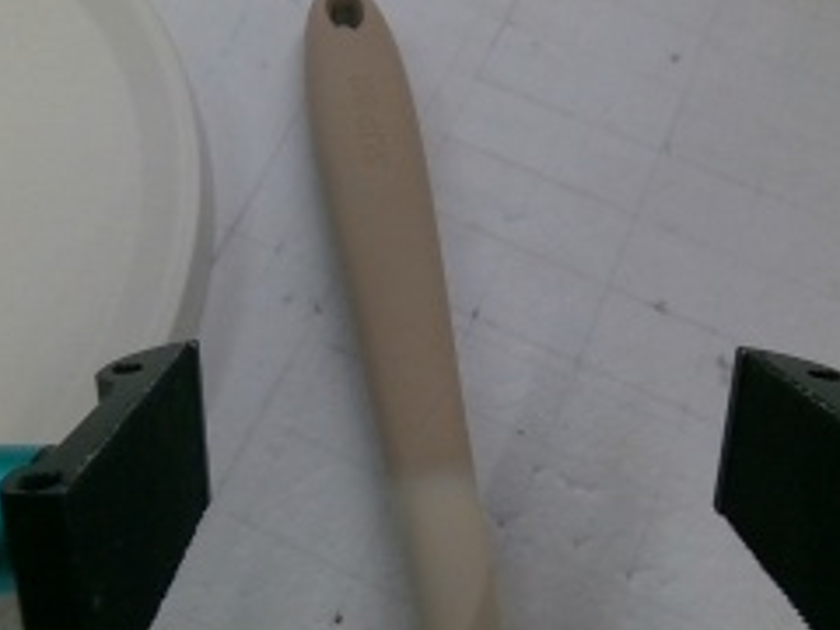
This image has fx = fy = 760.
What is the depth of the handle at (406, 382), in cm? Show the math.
True size ~ 1.7 cm
Endpoints: (368, 390), (457, 372)
Size in the image = sqrt((457 - 368)**2 + (390 - 372)**2) = 91 px
Depth = focal length * true size / size in the image = 760 * 1.7 / 91 = 14.2 cm
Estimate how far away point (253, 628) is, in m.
0.139
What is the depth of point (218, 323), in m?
0.160
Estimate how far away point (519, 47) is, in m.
0.189
